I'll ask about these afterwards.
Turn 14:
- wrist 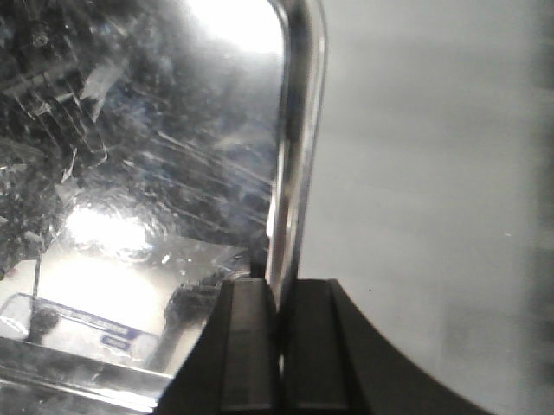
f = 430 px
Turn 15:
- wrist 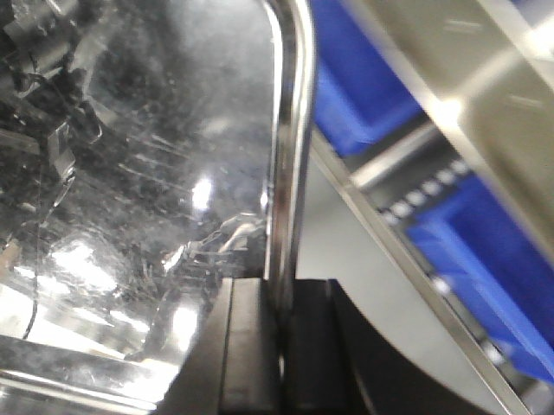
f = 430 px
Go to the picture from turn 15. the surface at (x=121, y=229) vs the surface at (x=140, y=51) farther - The surface at (x=121, y=229).
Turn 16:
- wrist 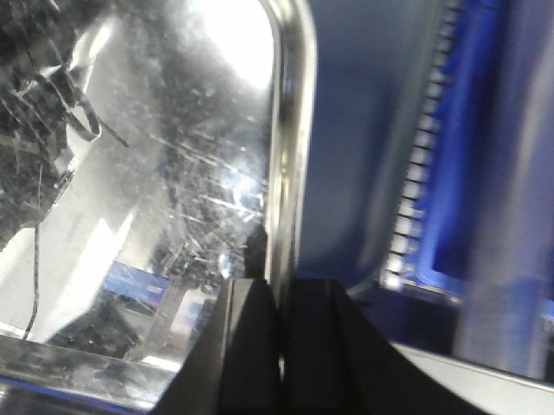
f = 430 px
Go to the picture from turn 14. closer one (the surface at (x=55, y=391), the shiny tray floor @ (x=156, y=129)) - The shiny tray floor @ (x=156, y=129).
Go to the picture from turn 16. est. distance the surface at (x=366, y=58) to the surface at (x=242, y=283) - 17.7 centimeters.
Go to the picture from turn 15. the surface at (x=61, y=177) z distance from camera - 15.5 centimeters.
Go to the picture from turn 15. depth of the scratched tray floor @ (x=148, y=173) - 14.8 centimeters.
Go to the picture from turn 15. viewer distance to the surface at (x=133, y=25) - 13.0 centimeters.
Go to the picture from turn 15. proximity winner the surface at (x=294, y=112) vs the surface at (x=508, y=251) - The surface at (x=294, y=112).
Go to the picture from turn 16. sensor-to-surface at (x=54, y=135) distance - 18.2 centimeters.
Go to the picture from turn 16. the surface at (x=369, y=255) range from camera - 25.4 centimeters.
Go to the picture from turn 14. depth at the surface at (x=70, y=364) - 17.5 centimeters.
